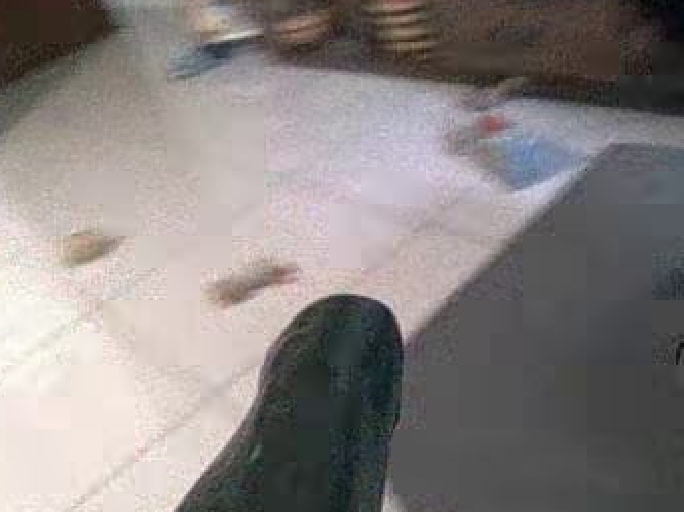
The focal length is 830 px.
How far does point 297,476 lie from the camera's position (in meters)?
0.07

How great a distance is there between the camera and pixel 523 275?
2.691 ft

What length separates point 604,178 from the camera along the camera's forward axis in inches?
35.83

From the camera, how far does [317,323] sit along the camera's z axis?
0.338 feet
